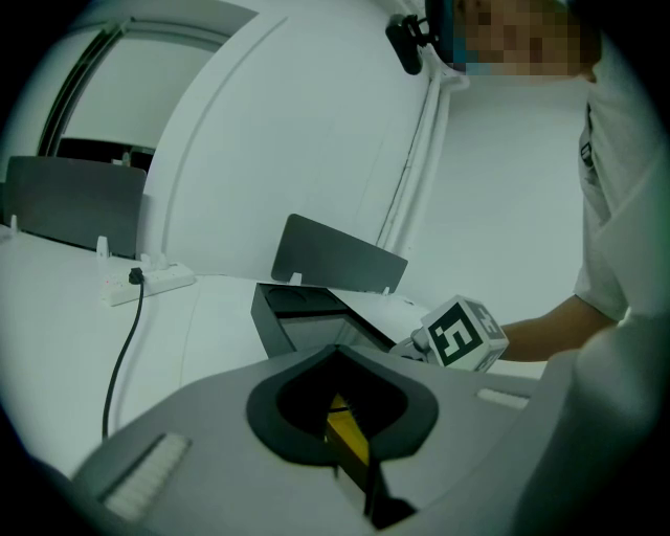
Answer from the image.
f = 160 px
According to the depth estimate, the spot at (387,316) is 618 mm from the camera.
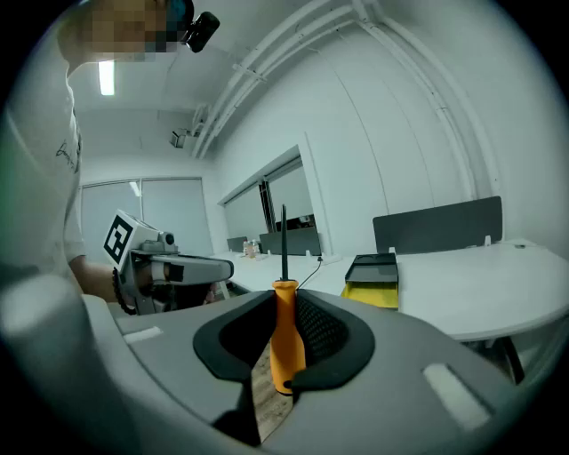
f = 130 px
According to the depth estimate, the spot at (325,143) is 976 mm from the camera.
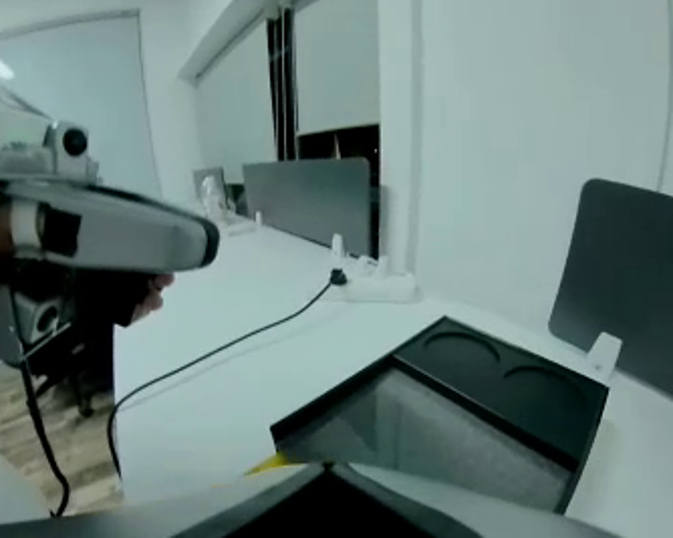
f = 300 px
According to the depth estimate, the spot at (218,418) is 320 mm from the camera.
